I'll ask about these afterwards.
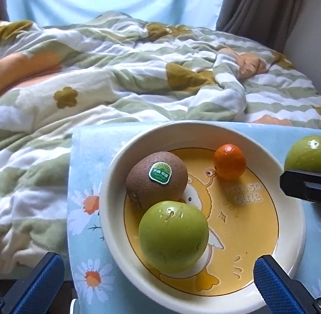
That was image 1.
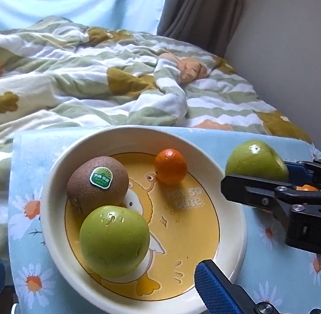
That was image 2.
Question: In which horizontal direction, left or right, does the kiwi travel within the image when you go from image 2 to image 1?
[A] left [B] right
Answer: B

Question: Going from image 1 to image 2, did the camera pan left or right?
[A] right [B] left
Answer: A

